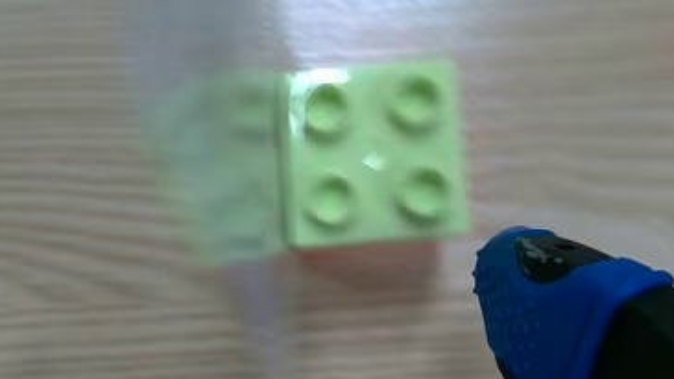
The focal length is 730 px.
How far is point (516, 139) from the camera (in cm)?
17.5
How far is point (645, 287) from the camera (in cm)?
8.8
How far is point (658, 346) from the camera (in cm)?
8.0
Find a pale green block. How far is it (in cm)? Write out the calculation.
Location: (372, 134)
Opposite edges: (366, 67), (378, 240)
Apparent size = √((378 − 366)² + (240 − 67)²) = 173 px
Actual size ≈ 3.3 cm
Depth = focal length × actual size ÷ apparent size = 730 × 3.3 ÷ 173 = 13.9 cm
